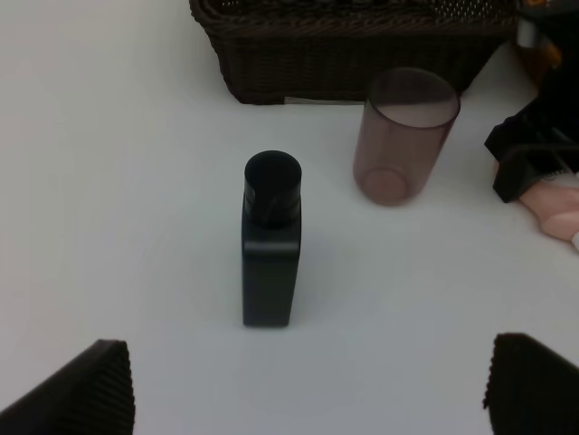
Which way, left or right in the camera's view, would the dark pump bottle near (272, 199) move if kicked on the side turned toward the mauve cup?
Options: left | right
left
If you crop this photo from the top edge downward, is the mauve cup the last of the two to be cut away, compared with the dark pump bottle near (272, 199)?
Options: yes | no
no
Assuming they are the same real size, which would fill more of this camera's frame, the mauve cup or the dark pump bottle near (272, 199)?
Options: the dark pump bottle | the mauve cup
the dark pump bottle
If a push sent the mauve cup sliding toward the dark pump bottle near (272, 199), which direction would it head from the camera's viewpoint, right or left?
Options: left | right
left
